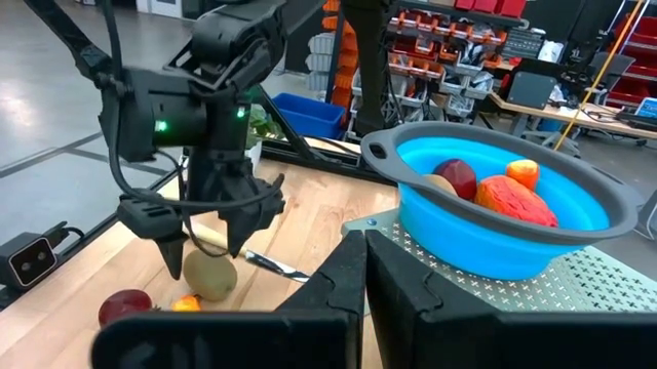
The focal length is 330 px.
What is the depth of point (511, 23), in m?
1.903
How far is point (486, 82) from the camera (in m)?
2.042
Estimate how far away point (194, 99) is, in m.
0.291
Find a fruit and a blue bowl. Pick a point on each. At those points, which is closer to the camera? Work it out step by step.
Fruit: at (455, 170), depth ≈ 34.5 cm
Blue bowl: at (503, 247), depth ≈ 23.3 cm
Comparison: 23.3 < 34.5
Closer: blue bowl
